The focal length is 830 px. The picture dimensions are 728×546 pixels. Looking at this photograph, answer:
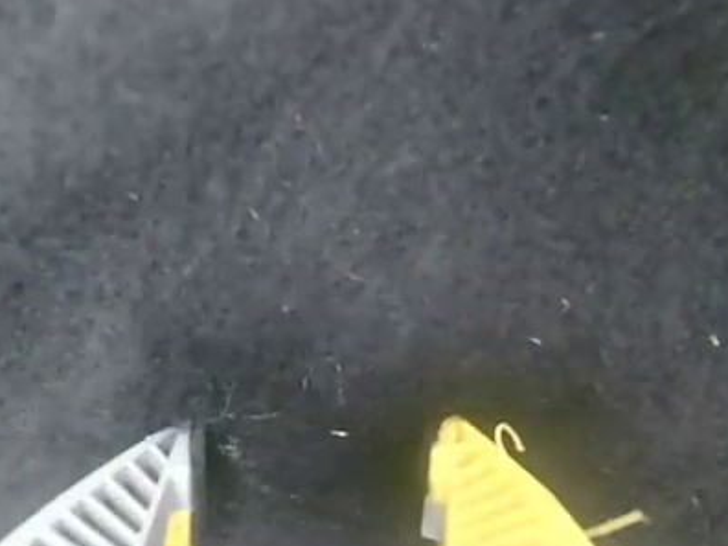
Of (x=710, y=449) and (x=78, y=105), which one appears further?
(x=710, y=449)

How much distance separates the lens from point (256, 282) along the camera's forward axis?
0.422 ft

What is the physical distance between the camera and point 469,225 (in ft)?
0.426

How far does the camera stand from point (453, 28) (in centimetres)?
12.3

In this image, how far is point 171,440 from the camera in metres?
0.119

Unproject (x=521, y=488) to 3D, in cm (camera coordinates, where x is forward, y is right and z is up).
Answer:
(10.7, 2.0, -2.7)

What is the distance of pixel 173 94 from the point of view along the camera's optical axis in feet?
0.397

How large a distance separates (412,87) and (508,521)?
0.062 meters

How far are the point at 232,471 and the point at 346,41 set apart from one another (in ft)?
0.228

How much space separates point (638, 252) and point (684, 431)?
0.102 ft

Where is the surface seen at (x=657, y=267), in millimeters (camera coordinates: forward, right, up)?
(134, 45, 1)

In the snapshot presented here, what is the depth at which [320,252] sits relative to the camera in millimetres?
129

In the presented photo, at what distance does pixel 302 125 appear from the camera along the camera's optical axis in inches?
4.88

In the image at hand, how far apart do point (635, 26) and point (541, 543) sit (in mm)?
74

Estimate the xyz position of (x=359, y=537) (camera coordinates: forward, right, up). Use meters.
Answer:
(0.139, -0.001, -0.045)

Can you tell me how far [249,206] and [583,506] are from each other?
0.244ft

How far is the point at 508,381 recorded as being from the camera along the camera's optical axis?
0.136 m

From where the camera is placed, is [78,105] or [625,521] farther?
[625,521]

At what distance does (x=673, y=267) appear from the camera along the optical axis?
13.4 centimetres

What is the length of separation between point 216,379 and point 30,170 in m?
0.043

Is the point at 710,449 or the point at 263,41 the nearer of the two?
the point at 263,41
